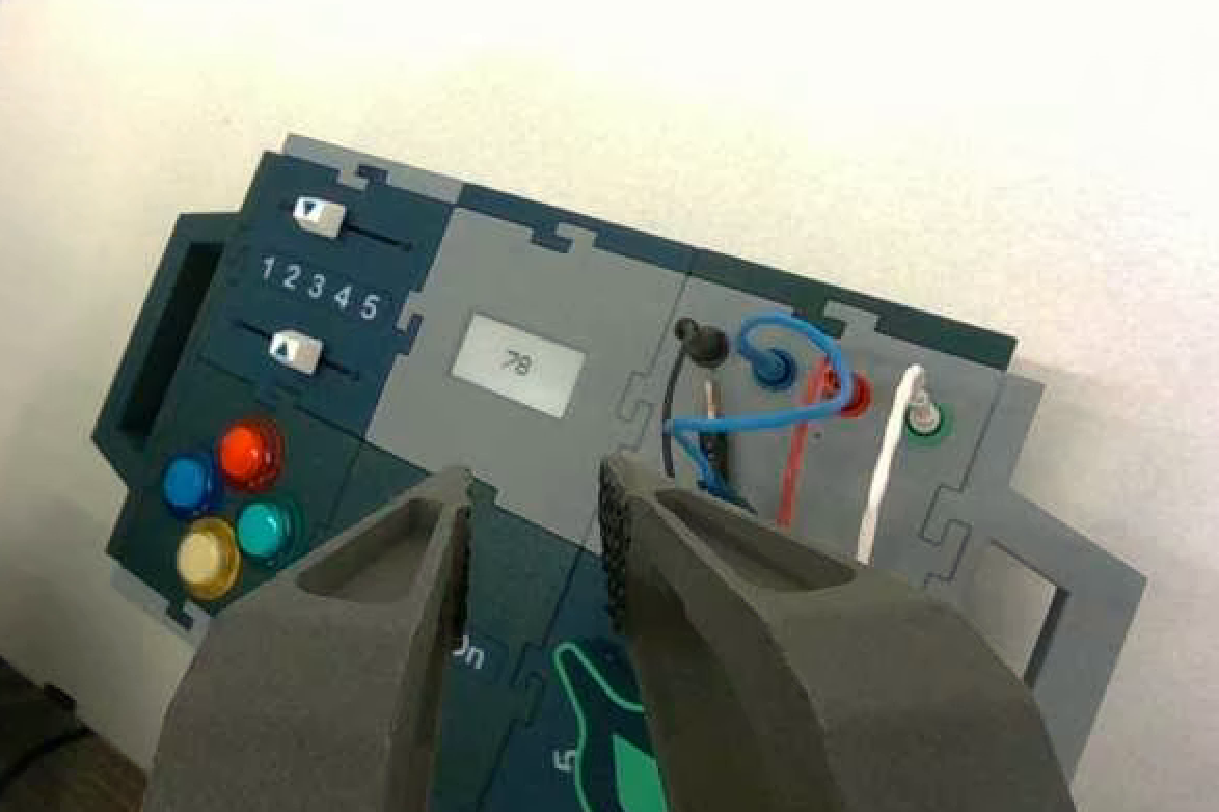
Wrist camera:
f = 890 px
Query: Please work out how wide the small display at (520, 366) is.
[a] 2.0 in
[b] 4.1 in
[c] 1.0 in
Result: c
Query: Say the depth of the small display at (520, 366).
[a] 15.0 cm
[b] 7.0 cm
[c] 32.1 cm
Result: c
